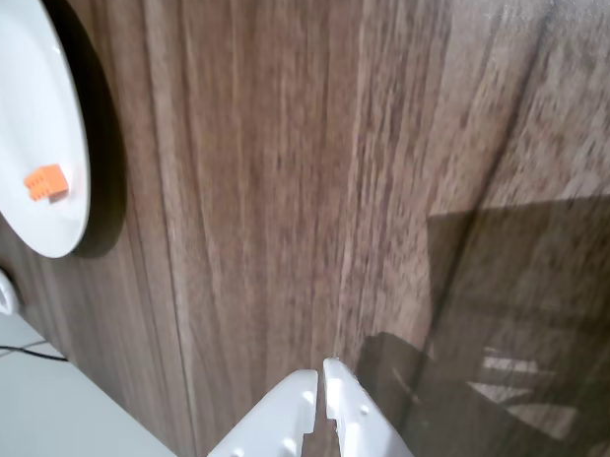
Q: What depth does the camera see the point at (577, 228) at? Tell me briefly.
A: Roughly 9.2 centimeters from the viewpoint.
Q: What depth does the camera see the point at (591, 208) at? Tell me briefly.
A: Roughly 8.9 centimeters from the viewpoint.
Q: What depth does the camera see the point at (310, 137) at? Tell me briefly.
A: Roughly 12.6 centimeters from the viewpoint.
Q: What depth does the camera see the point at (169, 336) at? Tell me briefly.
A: Roughly 22.6 centimeters from the viewpoint.
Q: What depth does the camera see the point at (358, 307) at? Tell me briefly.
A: Roughly 13.4 centimeters from the viewpoint.
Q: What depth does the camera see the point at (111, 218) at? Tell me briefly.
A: Roughly 22.1 centimeters from the viewpoint.
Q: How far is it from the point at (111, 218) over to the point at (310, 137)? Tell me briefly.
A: Around 16.4 centimeters.
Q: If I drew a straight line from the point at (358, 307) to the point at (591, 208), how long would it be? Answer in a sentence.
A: It comes to 7.6 centimeters.
